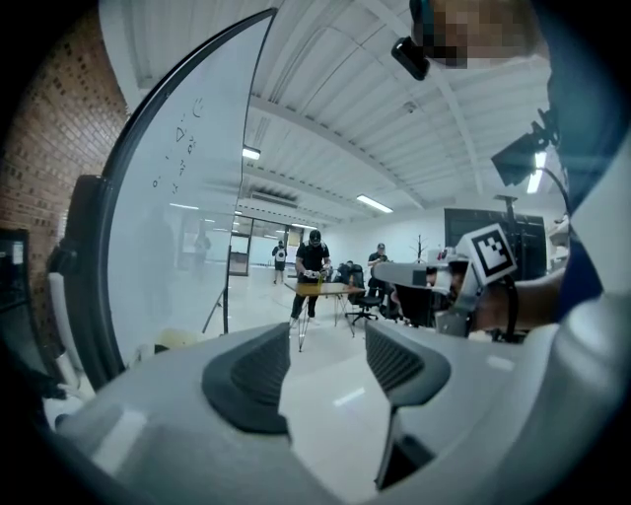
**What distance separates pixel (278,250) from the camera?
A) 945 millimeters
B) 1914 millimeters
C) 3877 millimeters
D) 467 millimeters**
C

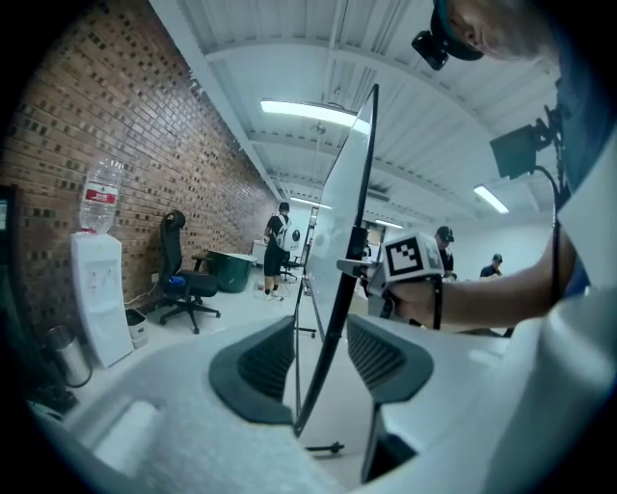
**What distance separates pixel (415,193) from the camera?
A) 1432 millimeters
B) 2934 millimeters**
B

